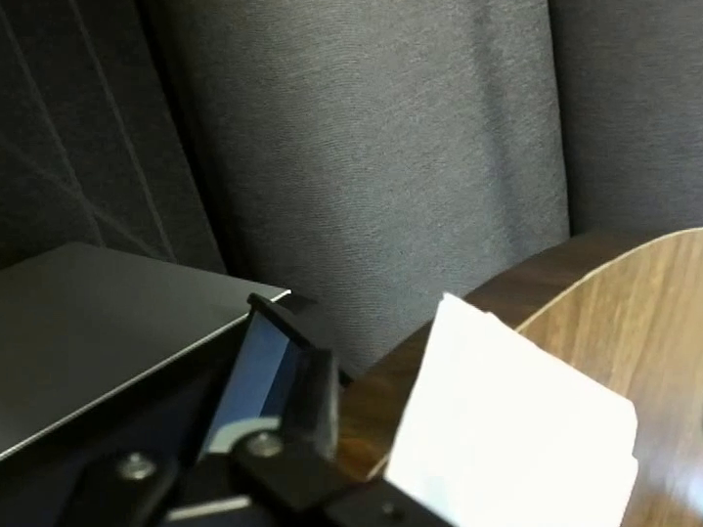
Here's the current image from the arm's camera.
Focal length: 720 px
1. what depth is the surface at (198, 302) at
Use millimeters.
740mm.
2. Estimate how far the surface at (229, 493) lies from the surface at (123, 288) in the physical scene. Use millimeters.
748mm.
3. Quick one: depth of the surface at (678, 303)? Use millimeters.
256mm.
4. The surface at (694, 167) — depth? Use millimeters.
1260mm.
5. Ranking the surface at (229, 493) and the surface at (123, 288) by distance from the camera, which comes out farther?
The surface at (123, 288).
6. please estimate depth for the surface at (459, 125)
Use millimeters.
1113mm.
